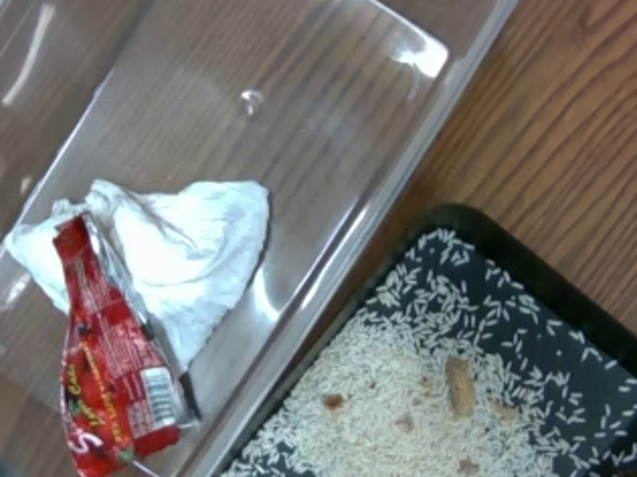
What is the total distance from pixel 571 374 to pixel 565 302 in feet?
0.129

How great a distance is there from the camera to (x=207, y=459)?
27.6cm

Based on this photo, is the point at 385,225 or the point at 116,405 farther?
the point at 385,225

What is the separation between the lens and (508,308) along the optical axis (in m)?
0.354

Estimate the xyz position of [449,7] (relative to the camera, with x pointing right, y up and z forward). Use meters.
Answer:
(0.063, 0.111, 0.324)

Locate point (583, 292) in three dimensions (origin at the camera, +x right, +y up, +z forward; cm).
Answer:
(13.9, -2.9, 35.2)

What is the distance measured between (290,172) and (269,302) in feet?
0.239

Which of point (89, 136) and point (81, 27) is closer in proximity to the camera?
point (81, 27)

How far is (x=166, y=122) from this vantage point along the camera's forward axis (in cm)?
37.1

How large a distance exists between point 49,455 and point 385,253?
224 mm

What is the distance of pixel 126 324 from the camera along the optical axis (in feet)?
1.110

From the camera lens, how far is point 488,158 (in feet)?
1.186

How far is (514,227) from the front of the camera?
1.180 ft

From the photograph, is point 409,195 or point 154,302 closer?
point 154,302

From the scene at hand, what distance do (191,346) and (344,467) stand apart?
107 mm

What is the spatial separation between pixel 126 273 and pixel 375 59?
177 mm

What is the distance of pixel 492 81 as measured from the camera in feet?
1.191

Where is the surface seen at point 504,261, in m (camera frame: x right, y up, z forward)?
(0.098, -0.013, 0.353)

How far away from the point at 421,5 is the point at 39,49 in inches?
7.51

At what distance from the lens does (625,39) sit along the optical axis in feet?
1.184

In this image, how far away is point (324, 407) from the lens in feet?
1.166
